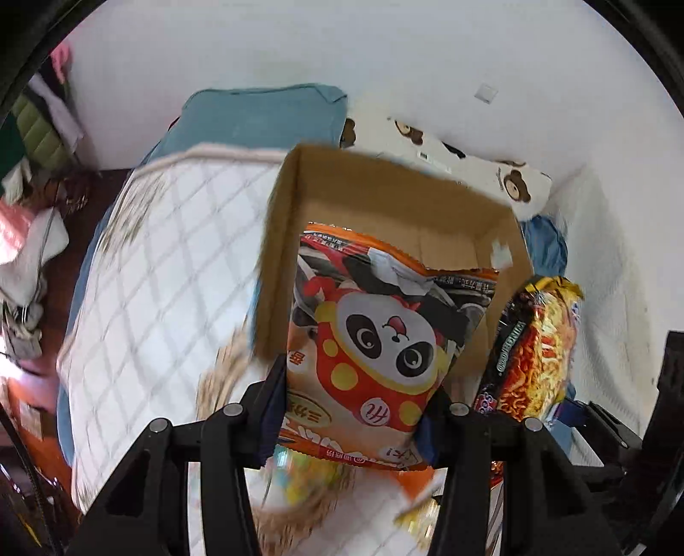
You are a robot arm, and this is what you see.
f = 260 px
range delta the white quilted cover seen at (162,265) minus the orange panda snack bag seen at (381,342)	0.198 metres
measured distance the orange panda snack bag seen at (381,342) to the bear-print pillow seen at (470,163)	1.158 metres
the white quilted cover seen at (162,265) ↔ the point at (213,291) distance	0.086 metres
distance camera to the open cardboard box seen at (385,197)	0.350 metres
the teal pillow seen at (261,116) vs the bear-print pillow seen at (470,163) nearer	The teal pillow
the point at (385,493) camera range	0.267 metres
